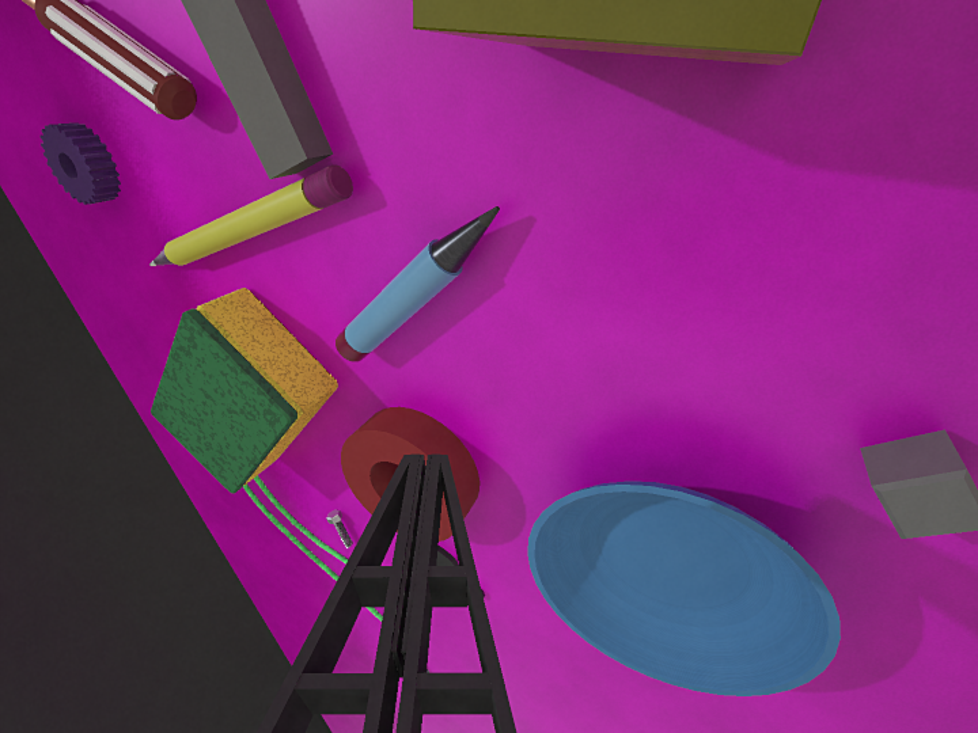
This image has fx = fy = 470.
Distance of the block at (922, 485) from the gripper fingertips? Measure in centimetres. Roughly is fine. 12
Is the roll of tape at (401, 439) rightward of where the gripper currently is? nope
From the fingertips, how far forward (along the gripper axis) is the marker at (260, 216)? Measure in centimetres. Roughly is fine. 11
